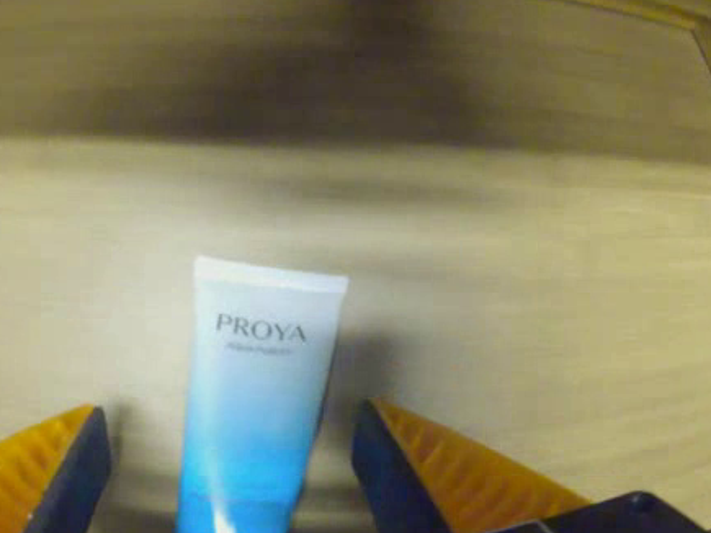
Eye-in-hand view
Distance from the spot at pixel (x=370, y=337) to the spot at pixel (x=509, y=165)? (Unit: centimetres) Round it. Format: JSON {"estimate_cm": 9}
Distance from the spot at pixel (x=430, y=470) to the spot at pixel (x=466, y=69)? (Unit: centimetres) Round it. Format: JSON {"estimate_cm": 16}
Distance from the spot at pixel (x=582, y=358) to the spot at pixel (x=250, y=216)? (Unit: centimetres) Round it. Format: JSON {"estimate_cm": 13}
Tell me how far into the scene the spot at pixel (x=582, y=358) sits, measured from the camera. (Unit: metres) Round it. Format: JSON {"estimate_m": 0.17}
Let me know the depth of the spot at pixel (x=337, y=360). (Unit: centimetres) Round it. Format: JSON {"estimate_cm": 16}
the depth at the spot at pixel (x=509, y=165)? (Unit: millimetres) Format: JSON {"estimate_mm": 186}
